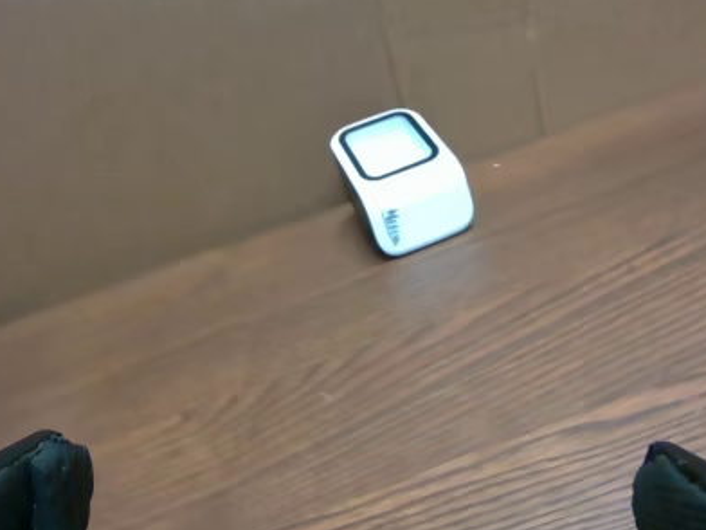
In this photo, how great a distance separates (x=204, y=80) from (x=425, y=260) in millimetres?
283

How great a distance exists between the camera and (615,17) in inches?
23.75

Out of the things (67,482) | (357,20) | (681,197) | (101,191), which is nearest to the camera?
(67,482)

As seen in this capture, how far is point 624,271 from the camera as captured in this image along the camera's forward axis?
0.40m

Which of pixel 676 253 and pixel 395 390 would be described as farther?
pixel 676 253

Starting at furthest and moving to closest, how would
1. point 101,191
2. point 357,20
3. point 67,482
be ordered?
1. point 101,191
2. point 357,20
3. point 67,482

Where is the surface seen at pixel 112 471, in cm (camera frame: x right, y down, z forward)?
(-15.3, 13.1, 37.3)

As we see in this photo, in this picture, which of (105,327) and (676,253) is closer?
(676,253)

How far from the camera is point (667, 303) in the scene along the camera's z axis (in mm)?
360

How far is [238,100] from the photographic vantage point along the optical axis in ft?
1.91

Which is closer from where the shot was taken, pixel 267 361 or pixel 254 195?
pixel 267 361

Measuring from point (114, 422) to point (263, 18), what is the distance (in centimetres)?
37.9

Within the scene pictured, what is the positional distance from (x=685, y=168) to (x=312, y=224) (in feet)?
1.14

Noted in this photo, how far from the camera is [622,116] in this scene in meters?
0.62

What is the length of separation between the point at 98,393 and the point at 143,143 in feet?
0.86

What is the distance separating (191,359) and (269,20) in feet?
1.06

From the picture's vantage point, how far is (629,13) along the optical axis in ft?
1.98

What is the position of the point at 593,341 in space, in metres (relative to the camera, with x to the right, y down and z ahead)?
(0.145, 0.046, 0.351)

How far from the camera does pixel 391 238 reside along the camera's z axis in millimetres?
492

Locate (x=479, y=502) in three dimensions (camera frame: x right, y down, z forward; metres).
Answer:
(0.061, 0.114, 0.281)

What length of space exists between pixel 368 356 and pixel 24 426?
27.2 cm

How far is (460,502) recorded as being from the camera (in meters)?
0.28

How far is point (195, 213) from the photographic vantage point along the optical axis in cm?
63.4
